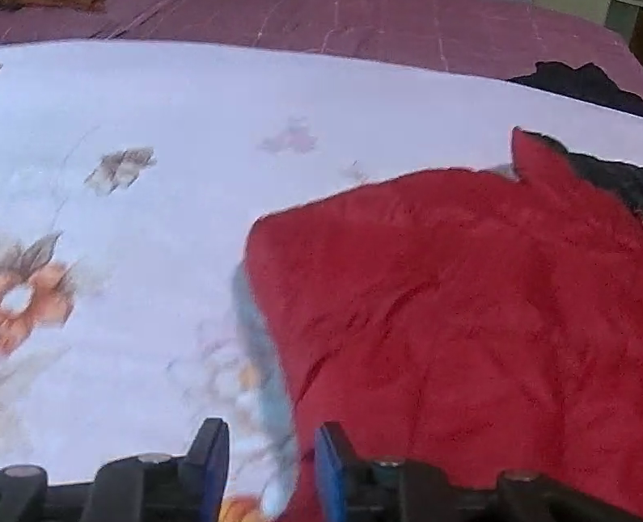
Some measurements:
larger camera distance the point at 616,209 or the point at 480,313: point at 616,209
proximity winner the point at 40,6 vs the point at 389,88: point at 389,88
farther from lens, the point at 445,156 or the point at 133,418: point at 445,156
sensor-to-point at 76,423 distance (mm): 211
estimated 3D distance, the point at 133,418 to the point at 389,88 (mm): 354
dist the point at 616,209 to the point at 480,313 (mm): 149
